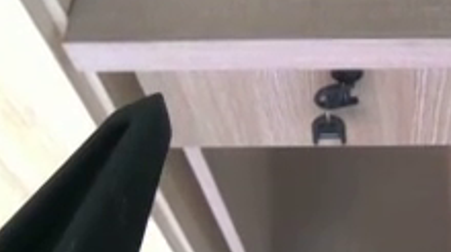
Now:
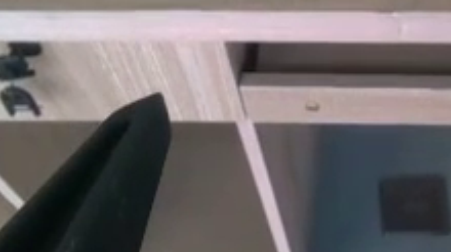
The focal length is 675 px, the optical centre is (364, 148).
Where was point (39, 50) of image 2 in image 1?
[359, 77]
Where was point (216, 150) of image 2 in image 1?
[356, 162]
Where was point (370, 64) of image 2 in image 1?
out of view
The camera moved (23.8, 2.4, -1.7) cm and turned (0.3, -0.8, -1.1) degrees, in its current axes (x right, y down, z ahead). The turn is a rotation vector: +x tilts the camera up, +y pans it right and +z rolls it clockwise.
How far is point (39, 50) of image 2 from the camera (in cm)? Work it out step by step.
Same point in image 1: (359, 77)
Lens distortion: small
Without the rotation = (359, 77) rotated by (-0.3, 0.8, 1.1) degrees = (370, 81)
Disparity in x = 370 − 39 = 331 px
Pixels from centre = 370 − 364 = 6 px
Depth = (focal length × move right − pixels from centre × move ahead) ÷ disparity = (675 × 23.8 − 6 × (-1.7)) ÷ 331 = (16065 − (-10.2)) ÷ 331 = 16075.2 ÷ 331 = 48.6 cm
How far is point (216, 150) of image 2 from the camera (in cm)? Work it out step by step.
Same point in image 1: (356, 162)
Lens distortion: small
Without the rotation = (356, 162) rotated by (-0.3, 0.8, 1.1) degrees = (365, 165)
Disparity in x = 365 − 216 = 149 px
Pixels from centre = 365 − 364 = 1 px
Depth = (focal length × move right − pixels from centre × move ahead) ÷ disparity = (675 × 23.8 − 1 × (-1.7)) ÷ 149 = (16065 − (-1.7)) ÷ 149 = 16066.7 ÷ 149 = 107.8 cm
